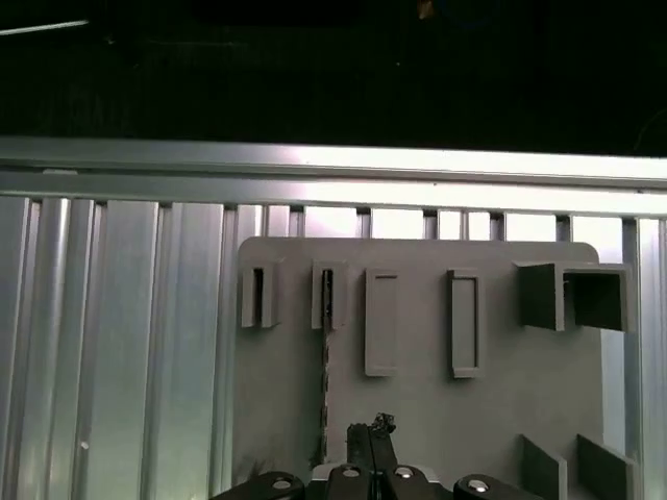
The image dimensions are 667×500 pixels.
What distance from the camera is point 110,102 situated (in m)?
1.03

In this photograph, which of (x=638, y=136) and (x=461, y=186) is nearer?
(x=461, y=186)

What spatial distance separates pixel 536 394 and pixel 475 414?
36mm

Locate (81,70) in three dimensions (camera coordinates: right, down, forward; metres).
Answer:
(-0.636, -0.471, 1.037)

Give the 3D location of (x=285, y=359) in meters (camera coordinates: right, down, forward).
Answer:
(-0.027, 0.059, 0.233)

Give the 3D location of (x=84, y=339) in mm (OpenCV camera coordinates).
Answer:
(-144, 49, 239)

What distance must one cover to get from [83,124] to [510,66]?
1.09m

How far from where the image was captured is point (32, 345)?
0.24 m

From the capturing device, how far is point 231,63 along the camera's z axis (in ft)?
3.39

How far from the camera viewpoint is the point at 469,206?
243 mm

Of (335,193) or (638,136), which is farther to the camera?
(638,136)

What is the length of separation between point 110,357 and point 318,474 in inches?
6.70

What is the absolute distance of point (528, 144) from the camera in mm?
1035

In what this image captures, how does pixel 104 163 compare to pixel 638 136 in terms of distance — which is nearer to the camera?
pixel 104 163

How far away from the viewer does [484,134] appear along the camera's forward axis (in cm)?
103.3

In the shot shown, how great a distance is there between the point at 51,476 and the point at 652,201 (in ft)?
1.27

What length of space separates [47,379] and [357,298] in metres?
0.19

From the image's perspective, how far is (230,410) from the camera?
0.24 meters

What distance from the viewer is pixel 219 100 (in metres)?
1.03

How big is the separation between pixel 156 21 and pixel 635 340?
3.939 ft

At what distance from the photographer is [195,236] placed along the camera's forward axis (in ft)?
0.79
